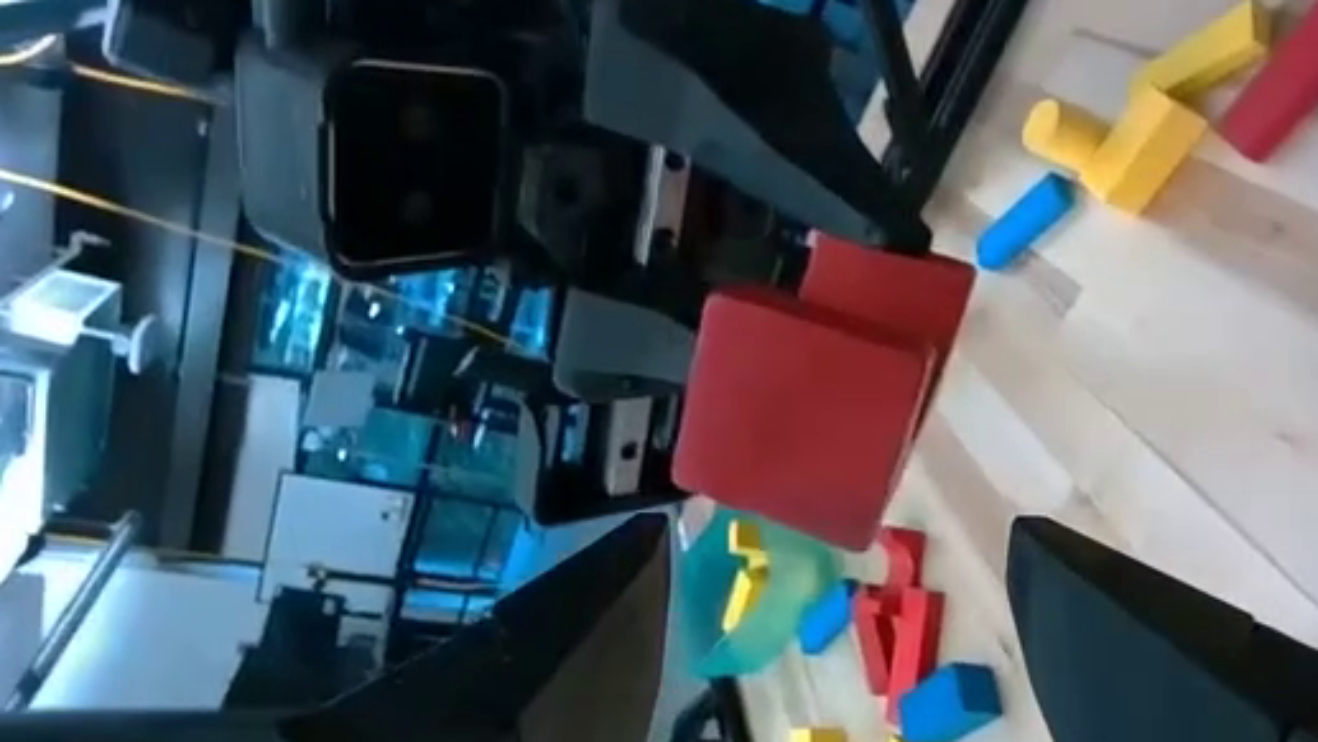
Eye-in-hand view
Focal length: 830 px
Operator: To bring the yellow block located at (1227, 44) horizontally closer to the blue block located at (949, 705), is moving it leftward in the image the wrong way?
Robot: no
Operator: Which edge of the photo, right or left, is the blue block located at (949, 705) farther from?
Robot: left
